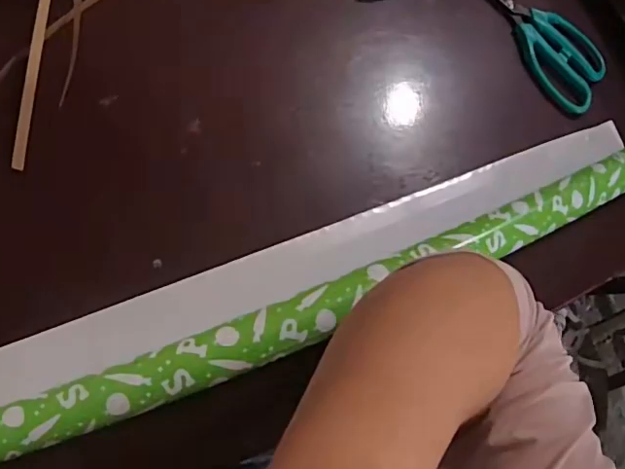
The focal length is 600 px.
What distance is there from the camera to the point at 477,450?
0.759 ft

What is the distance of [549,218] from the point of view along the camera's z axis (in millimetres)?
394

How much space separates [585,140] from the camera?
0.458 metres

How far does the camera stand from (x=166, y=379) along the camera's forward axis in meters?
0.294

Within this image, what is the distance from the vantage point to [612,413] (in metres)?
1.298
